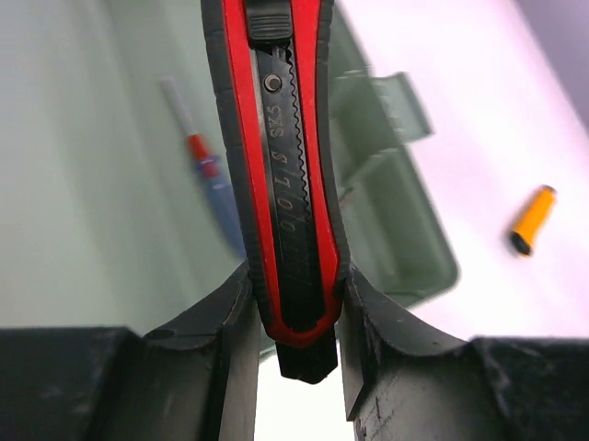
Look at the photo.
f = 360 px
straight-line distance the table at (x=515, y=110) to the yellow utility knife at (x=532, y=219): 19.8 centimetres
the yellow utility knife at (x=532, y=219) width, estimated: 3.5 centimetres
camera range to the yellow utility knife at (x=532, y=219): 53.3 centimetres
